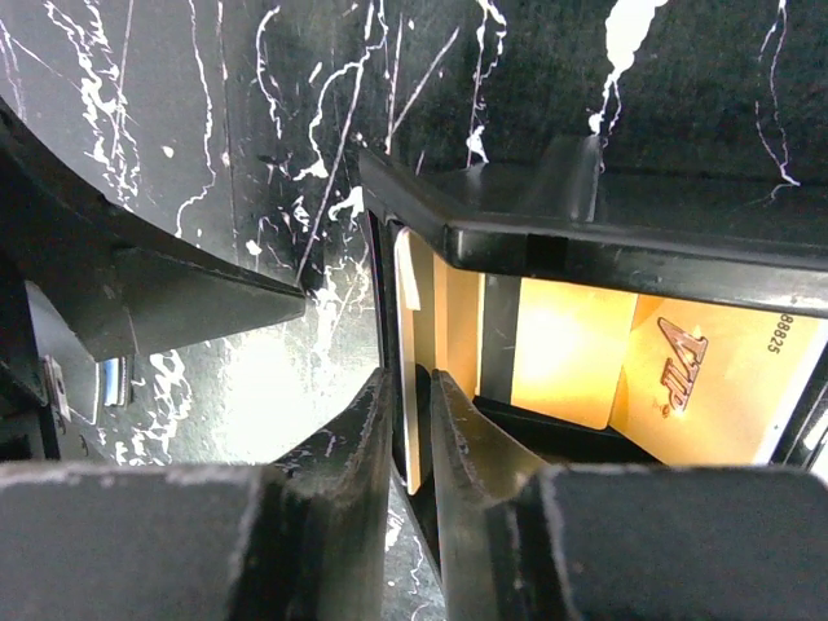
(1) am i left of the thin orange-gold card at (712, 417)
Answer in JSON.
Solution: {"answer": true}
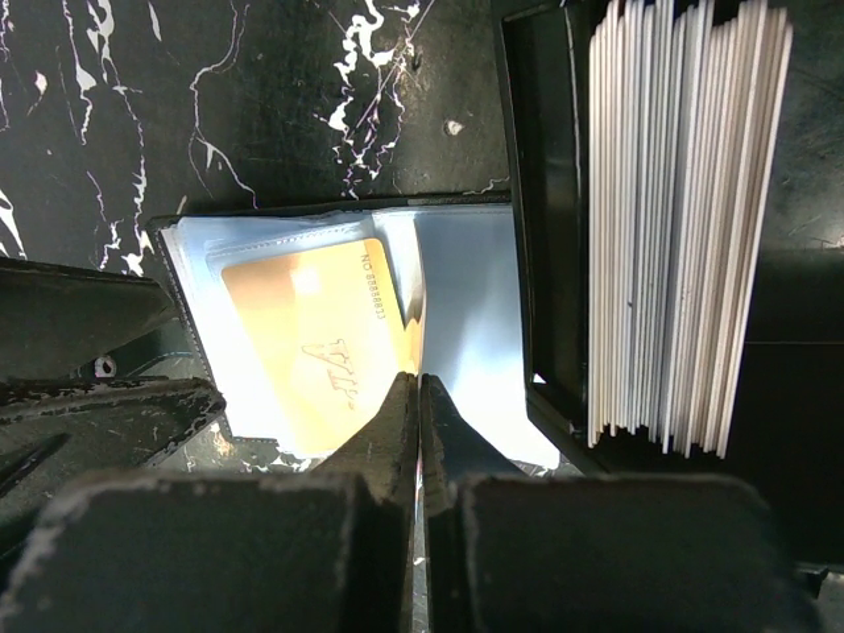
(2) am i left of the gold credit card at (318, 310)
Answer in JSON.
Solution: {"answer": false}
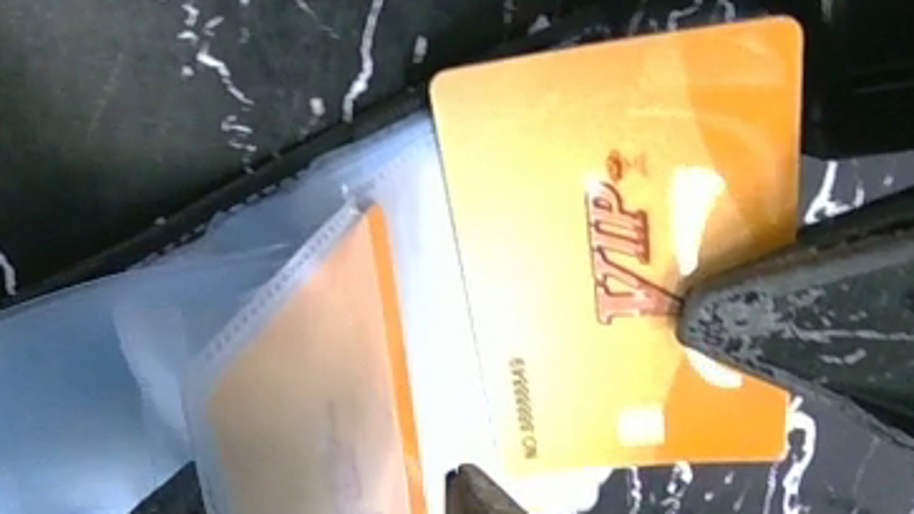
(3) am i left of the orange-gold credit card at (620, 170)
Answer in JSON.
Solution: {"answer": true}
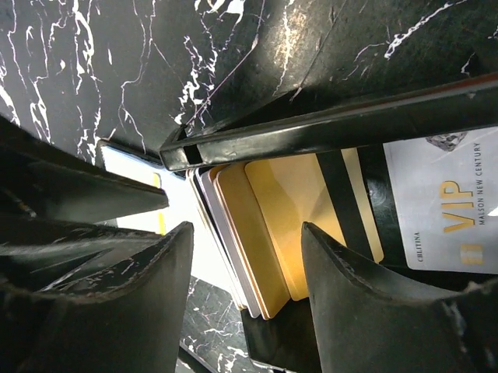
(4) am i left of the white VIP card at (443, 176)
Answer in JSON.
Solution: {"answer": true}
